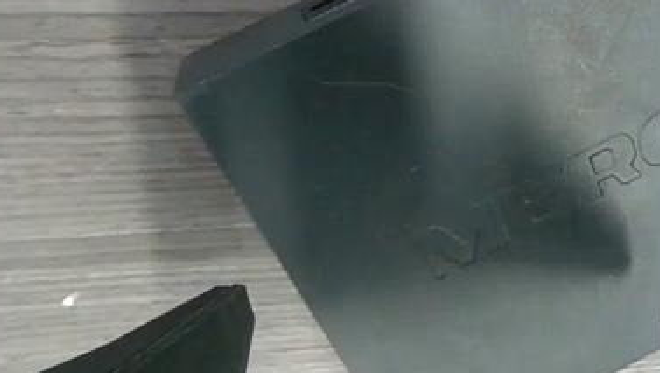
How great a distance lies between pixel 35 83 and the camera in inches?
5.96

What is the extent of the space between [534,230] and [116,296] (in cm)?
9.0

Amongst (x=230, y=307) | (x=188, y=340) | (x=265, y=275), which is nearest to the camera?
(x=188, y=340)

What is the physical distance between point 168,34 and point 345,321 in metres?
0.064

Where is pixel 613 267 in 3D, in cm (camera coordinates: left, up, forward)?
(-5.9, -1.7, 15.0)

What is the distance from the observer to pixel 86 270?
6.58 inches

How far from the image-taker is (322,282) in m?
0.145

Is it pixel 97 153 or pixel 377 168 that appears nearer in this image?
pixel 377 168

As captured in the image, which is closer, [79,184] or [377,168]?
[377,168]

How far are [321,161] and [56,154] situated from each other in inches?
2.16

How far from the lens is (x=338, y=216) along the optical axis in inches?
5.49

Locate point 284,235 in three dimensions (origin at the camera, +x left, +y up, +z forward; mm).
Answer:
(8, -9, 140)

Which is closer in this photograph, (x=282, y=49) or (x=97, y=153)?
(x=282, y=49)

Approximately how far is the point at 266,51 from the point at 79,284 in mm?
72

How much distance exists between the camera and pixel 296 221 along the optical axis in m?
0.139

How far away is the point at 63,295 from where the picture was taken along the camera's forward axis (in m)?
0.169

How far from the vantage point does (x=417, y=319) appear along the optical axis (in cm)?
15.0

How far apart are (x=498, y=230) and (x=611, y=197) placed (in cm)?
2.4

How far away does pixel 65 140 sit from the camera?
0.156m

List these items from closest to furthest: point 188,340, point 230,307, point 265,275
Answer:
point 188,340 < point 230,307 < point 265,275

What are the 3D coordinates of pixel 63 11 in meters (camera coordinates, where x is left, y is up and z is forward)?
(0.046, 0.031, 0.147)

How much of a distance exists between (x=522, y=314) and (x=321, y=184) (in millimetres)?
52

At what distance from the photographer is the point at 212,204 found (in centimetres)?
16.4
